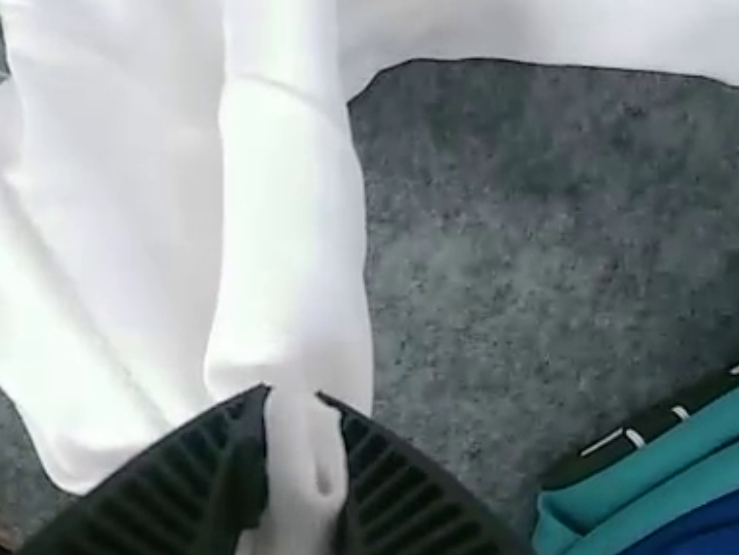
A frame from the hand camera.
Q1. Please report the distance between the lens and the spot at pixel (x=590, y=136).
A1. Its depth is about 0.227 metres.

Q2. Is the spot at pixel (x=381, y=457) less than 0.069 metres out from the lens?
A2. No.

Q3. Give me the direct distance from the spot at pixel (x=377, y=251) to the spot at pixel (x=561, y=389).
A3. Just about 0.068 metres.

